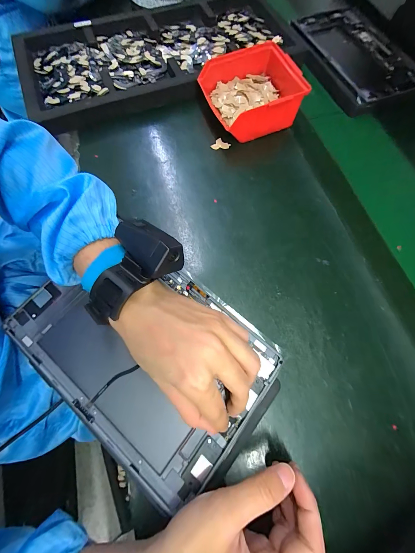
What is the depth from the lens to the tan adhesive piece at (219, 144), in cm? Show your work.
Edge pixels: (210, 145), (230, 145)
Actual size across the view ≈ 3.3 cm
Apparent size = 230 − 210 = 20 px
Focal length ≈ 230 px
Depth = focal length × actual size / apparent size = 230 × 3.3 / 20 = 38.0 cm
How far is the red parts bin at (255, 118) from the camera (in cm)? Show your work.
Edge pixels: (213, 113), (302, 72)
Actual size across the view ≈ 16.0 cm
Apparent size = √((302 − 213)² + (113 − 72)²) = 98 px
Depth = focal length × actual size / apparent size = 230 × 16.0 / 98 = 37.6 cm
